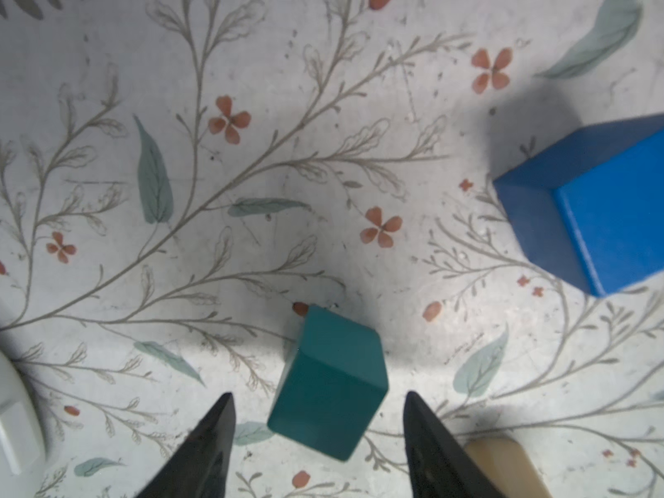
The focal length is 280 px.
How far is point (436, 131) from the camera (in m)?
0.090
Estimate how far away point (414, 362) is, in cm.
11.2
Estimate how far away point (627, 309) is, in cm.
9.8
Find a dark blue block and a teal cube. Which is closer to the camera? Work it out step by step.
Dark blue block: at (609, 204), depth: about 6.3 cm
Teal cube: at (333, 384), depth: about 8.4 cm
Depths: 6.3 < 8.4
Closer: dark blue block
